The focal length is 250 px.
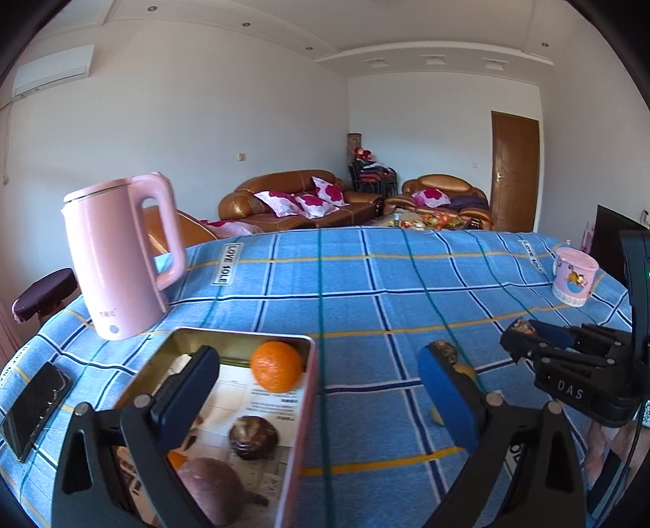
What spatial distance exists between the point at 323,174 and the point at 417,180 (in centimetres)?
150.4

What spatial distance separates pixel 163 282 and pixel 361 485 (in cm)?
34.5

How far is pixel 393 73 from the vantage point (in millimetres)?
3125

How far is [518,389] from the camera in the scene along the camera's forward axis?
0.167 m

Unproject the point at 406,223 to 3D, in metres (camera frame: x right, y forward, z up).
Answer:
(0.722, 1.897, 0.441)

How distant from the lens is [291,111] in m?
2.823

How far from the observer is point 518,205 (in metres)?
2.979

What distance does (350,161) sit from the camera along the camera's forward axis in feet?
13.384

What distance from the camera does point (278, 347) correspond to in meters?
0.199

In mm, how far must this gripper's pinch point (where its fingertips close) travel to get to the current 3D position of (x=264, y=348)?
84

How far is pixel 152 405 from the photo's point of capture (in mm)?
61

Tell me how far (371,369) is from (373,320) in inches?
3.16

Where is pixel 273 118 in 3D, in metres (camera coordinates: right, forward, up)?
(-0.563, 2.631, 2.008)

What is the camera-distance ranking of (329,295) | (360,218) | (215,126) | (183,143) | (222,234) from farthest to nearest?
(360,218)
(215,126)
(183,143)
(222,234)
(329,295)

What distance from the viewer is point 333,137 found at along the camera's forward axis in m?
3.688

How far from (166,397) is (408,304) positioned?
30.3 cm

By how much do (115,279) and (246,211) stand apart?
2136 mm

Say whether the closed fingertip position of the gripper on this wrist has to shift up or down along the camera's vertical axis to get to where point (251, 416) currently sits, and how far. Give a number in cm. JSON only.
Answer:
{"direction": "down", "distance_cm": 6.8}

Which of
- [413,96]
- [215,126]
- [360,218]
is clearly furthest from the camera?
[413,96]

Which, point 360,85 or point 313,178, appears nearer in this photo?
point 313,178

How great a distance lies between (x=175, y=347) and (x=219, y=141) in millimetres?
2606

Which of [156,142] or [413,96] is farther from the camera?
[413,96]

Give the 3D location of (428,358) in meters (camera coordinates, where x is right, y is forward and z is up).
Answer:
(0.049, 0.099, -0.036)

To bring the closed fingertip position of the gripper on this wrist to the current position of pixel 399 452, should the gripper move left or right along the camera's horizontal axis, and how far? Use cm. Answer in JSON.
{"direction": "right", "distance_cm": 6.1}

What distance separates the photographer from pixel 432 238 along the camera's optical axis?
1.386ft

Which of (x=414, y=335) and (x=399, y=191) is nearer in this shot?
(x=414, y=335)

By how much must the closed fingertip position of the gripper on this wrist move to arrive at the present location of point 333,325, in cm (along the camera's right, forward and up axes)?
(1.9, 15.9, -2.2)
